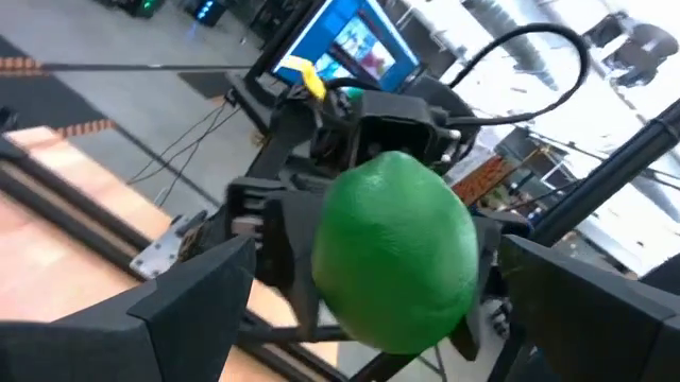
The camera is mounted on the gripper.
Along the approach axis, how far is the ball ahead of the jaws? Ignoring sideways offset, the ball is ahead of the fingertips along the approach axis by 0.006 m.
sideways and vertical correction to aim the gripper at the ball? The in-plane displacement between the gripper axis and the ball amounts to 0.009 m to the right and 0.009 m down.
